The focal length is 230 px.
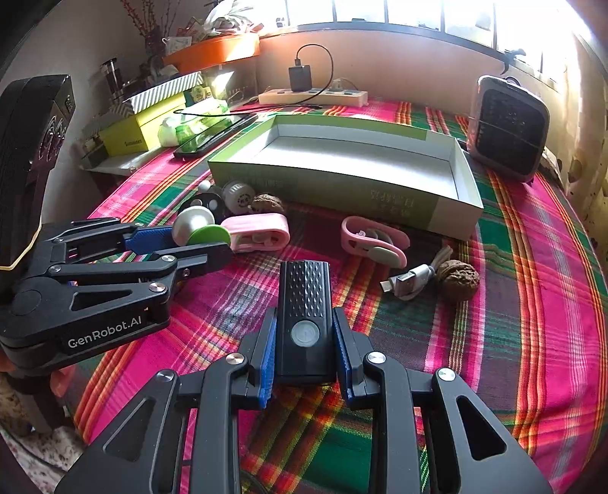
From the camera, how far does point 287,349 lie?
99mm

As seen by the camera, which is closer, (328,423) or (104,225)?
(328,423)

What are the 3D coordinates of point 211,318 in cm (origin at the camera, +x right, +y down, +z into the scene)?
(-5.8, 4.0, 13.9)

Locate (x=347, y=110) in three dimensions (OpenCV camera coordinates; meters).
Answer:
(0.087, -0.279, 0.386)

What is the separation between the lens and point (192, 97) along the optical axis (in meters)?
0.53

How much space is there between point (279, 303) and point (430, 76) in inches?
24.35

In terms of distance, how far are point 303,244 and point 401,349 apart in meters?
0.10

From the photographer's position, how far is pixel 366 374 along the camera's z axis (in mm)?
74

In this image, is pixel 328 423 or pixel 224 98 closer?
pixel 328 423

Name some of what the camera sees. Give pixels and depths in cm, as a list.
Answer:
- black light (306, 315): 10.8 cm

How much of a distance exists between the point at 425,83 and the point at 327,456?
67.2cm

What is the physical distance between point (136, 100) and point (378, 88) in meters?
0.56

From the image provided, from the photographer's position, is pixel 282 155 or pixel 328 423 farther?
pixel 282 155

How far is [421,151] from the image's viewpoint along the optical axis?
0.24 metres

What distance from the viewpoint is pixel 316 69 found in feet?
1.63

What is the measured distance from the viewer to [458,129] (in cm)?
33.9

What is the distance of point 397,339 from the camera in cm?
11.9
